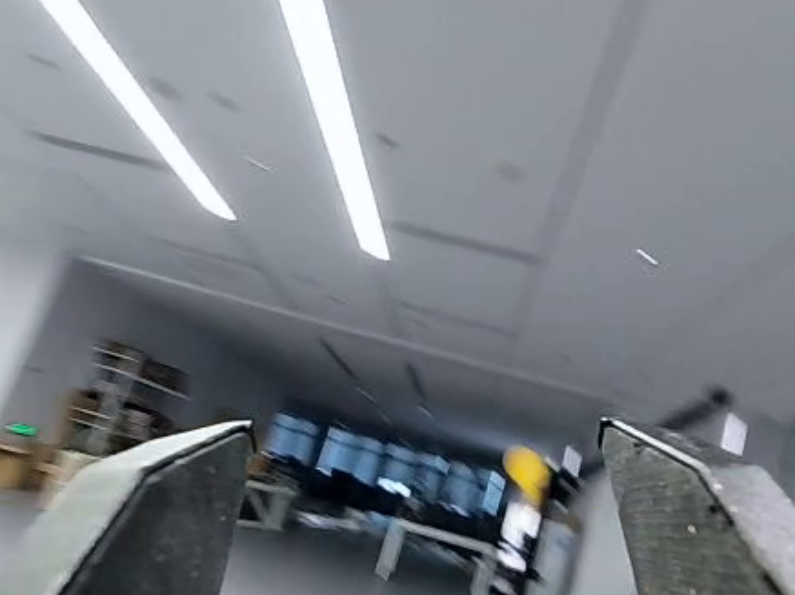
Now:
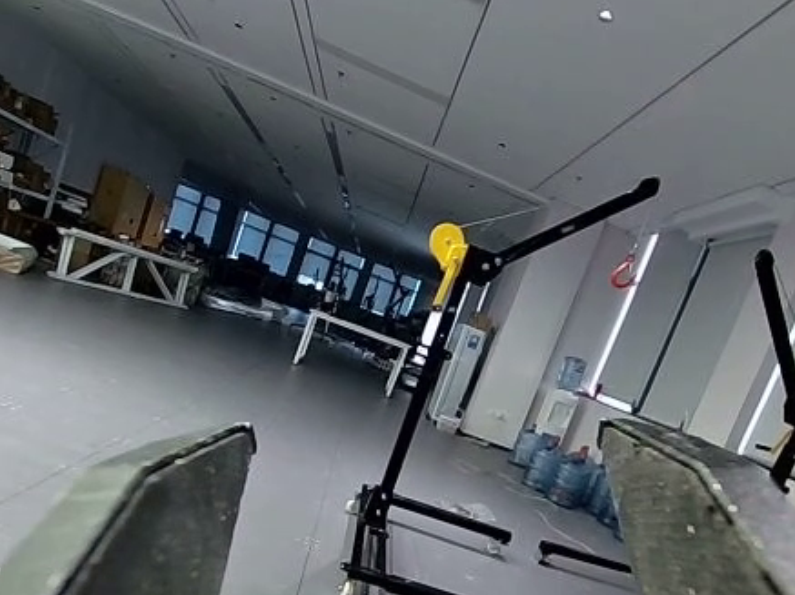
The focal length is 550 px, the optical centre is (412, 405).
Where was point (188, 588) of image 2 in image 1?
on the gripper
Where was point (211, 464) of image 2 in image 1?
on the gripper
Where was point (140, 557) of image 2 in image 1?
on the gripper
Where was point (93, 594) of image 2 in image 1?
on the gripper
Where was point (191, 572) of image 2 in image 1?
on the gripper
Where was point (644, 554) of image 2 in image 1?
on the gripper
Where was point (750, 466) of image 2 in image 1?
on the gripper
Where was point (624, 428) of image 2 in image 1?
on the gripper
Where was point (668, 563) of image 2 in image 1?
on the gripper
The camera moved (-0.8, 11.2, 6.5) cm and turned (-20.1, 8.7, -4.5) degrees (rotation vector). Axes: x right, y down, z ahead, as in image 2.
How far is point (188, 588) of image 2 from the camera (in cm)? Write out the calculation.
Same point in image 1: it moves with the camera, so can't triangulate
Depth ≈ 7.9 cm
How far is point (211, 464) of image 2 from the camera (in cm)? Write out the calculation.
Same point in image 1: it moves with the camera, so can't triangulate
Depth ≈ 8.5 cm
